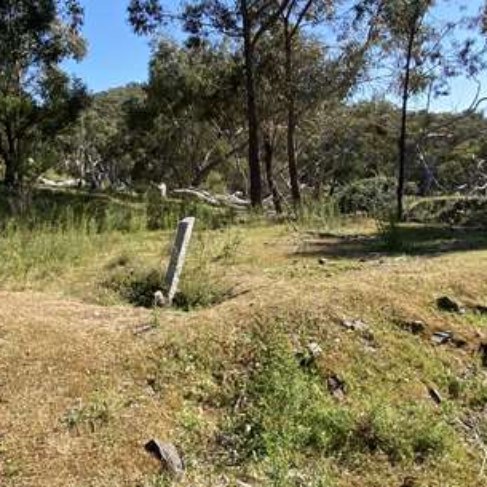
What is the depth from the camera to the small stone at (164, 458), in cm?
262.1
